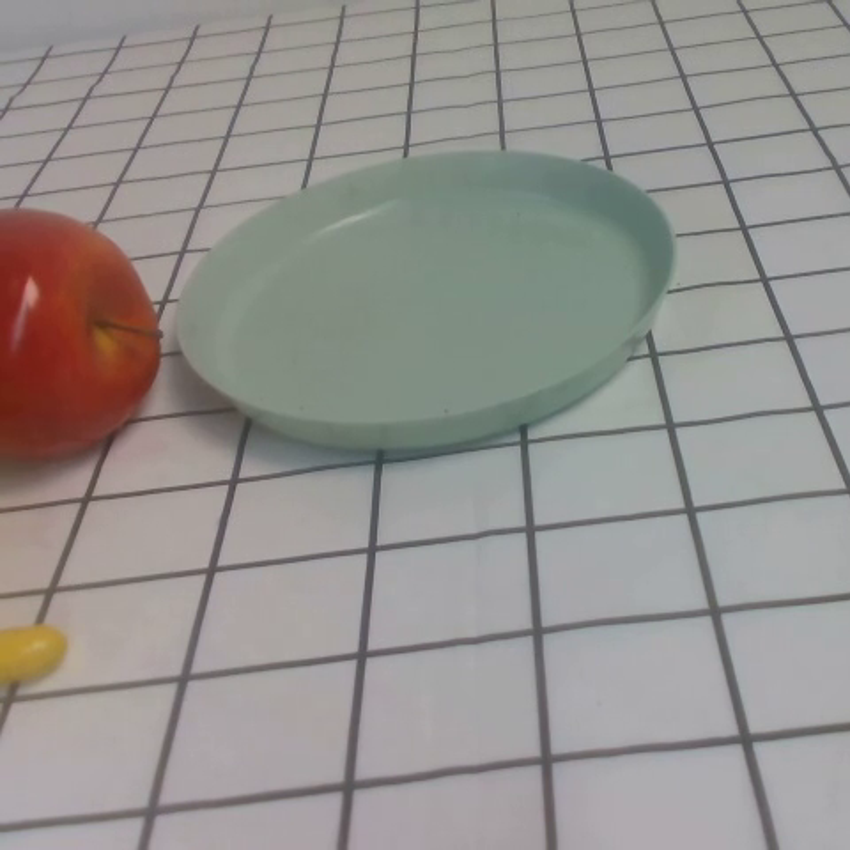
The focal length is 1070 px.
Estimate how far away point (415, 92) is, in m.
0.582
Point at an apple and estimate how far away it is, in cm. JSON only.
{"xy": [80, 349], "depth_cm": 34.8}
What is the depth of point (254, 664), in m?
0.306
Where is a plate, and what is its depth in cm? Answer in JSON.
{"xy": [427, 301], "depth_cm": 42.8}
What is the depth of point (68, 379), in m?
0.347
